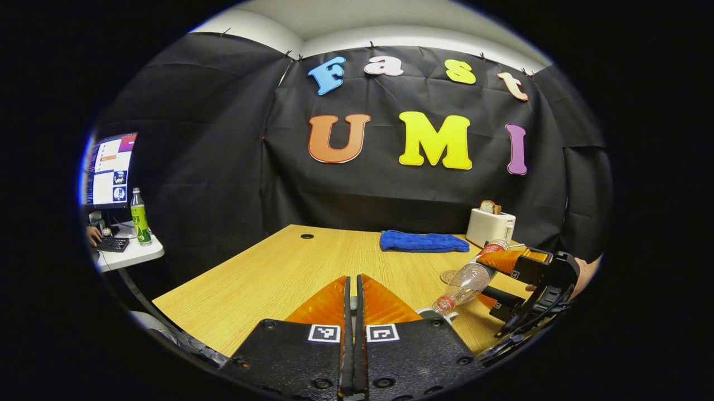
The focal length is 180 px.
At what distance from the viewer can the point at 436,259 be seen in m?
0.499

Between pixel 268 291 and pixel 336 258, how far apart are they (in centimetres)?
24.3

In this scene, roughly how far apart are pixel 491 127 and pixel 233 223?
1.386 meters

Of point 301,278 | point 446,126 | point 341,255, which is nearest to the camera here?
point 301,278

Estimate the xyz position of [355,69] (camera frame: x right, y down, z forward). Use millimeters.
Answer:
(-2, -904, 769)

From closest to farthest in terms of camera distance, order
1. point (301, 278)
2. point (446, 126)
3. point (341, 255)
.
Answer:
point (301, 278)
point (341, 255)
point (446, 126)

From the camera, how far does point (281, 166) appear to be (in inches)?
33.67

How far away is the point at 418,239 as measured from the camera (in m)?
0.628

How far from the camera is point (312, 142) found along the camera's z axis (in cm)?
83.1

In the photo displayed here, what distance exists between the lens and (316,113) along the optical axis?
0.834 m

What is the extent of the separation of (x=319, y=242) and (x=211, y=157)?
672 millimetres

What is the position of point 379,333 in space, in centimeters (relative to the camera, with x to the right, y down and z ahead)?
(1.1, 7.0, 6.3)

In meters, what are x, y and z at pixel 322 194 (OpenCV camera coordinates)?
(-0.153, -0.050, 0.821)

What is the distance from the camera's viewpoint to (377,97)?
0.761 m

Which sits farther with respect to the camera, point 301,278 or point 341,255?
point 341,255

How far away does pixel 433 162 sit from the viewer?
70.7cm

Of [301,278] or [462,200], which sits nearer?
[301,278]

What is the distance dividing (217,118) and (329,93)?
24.63 inches

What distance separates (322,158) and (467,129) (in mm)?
716

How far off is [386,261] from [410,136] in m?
0.604

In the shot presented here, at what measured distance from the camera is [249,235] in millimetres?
819

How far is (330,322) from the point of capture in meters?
0.078
